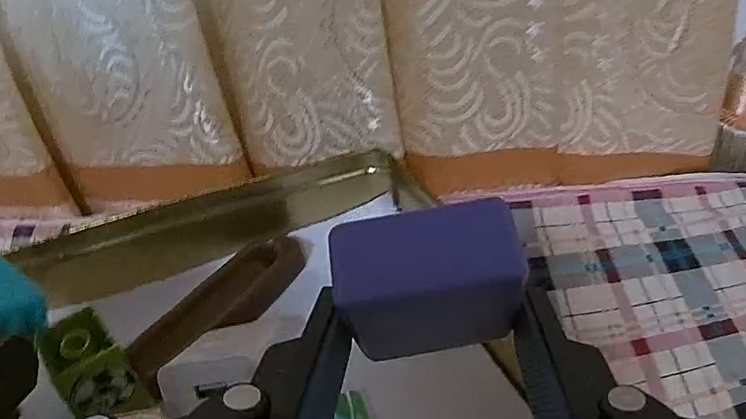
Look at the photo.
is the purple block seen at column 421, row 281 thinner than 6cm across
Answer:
Yes
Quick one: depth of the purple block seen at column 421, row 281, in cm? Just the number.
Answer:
9.7
